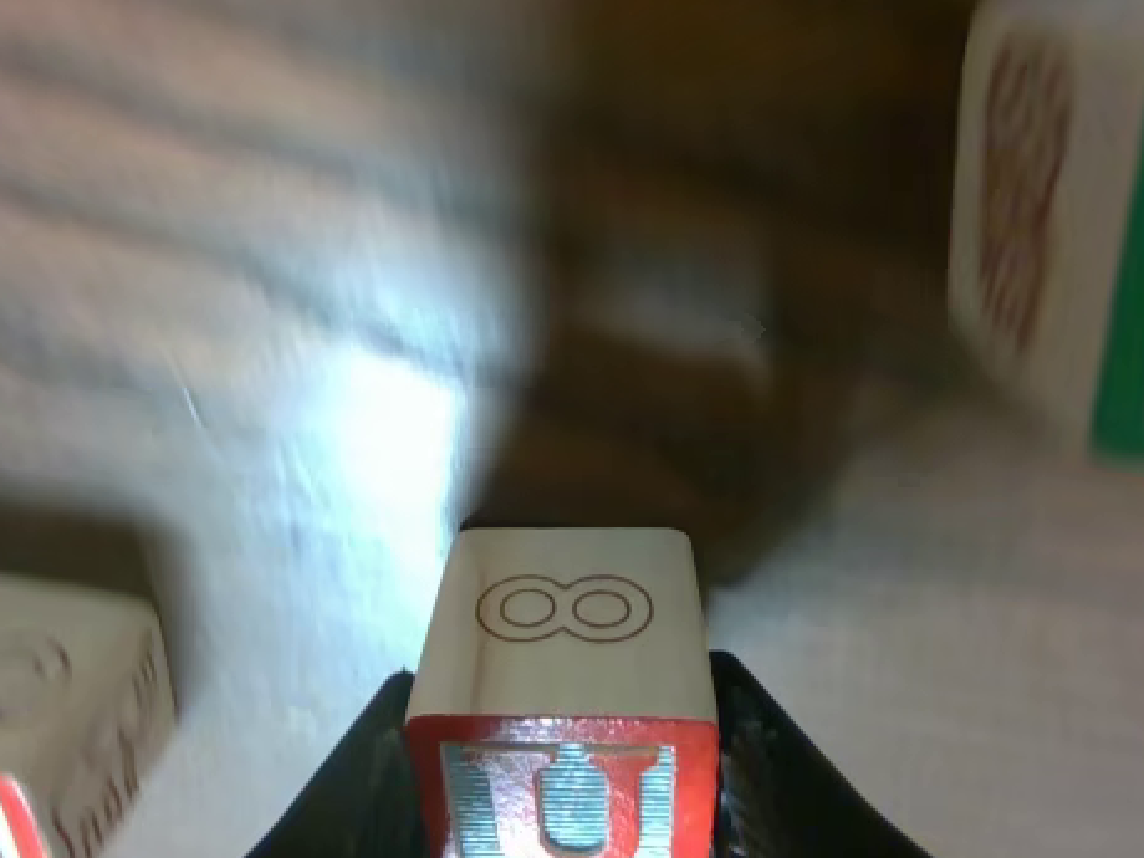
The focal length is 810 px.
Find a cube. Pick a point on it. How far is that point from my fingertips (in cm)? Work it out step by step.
Where the fingertips would meet: at (539, 730), depth ≈ 9.5 cm
Cube: at (563, 695), depth ≈ 7.7 cm
Forward = object depth - fingertip depth = 7.7 - 9.5 = -1.8 cm
Right of the fingertips ≈ 0.2 cm
Down from the fingertips ≈ -1.0 cm
Straight-line distance = √(forward² + right² + down²) = √((-1.8)² + 0.2² + (-1.0)²) = 2.1 cm
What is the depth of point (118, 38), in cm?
7.9
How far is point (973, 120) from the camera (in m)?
0.071
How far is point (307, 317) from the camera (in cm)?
9.1
